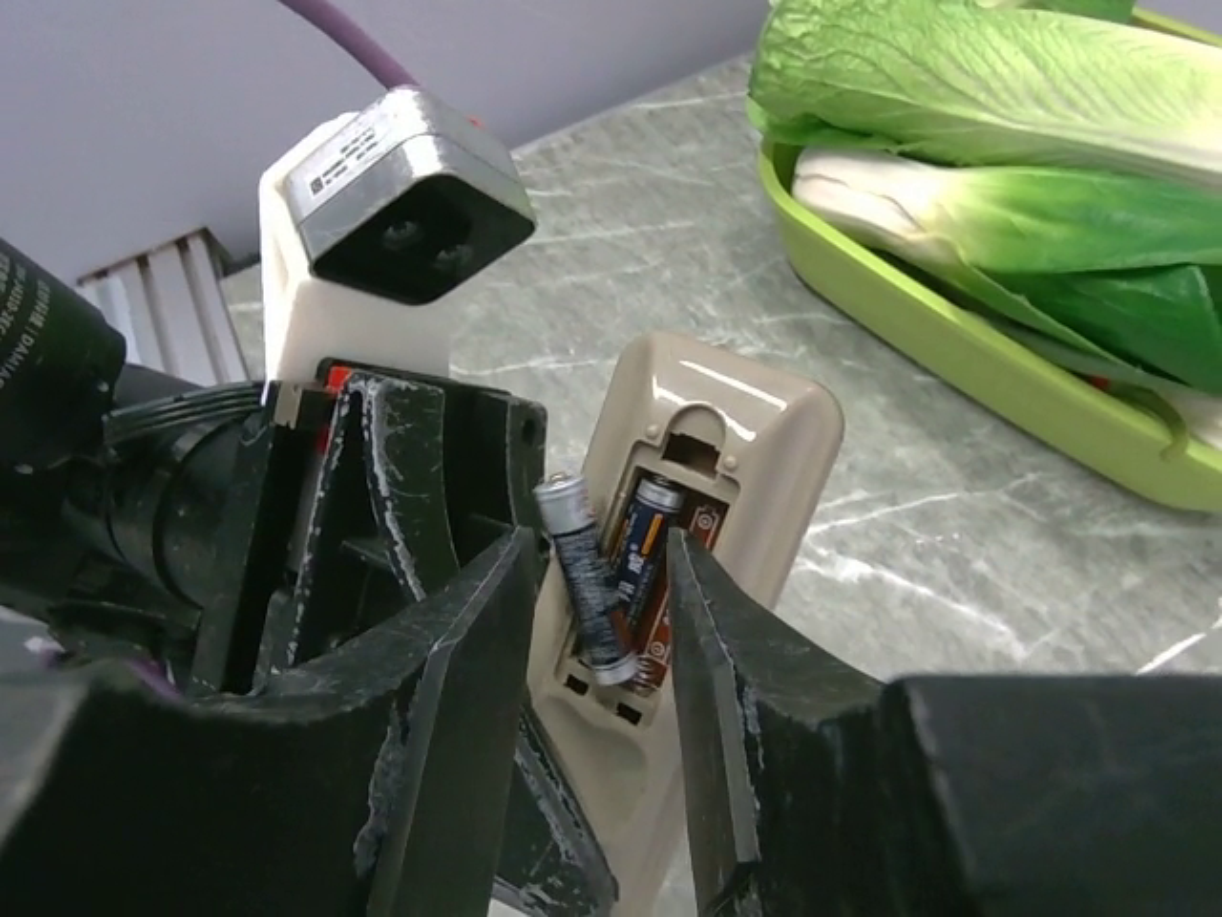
From one end to the other, the battery @ [562, 497] is roughly 0.04 m.
The photo places the battery @ [562, 497] at a depth of 0.15 m.
